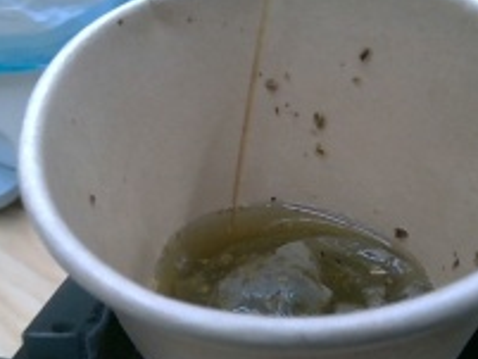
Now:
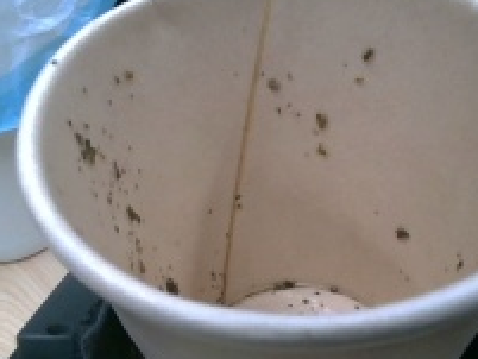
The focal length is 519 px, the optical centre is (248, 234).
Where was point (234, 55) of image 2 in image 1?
moved
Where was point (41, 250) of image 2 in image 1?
hidden
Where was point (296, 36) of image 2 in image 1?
moved
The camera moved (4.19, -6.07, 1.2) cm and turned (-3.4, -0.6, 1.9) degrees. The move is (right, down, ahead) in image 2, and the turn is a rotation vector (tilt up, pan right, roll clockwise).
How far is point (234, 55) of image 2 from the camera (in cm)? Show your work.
Match in image 1: it moved, so can't triangulate
Estimated depth ~ 9.3 cm
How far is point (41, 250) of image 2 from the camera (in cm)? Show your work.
Match in image 1: hidden, so can't triangulate
Estimated depth ~ 40.0 cm
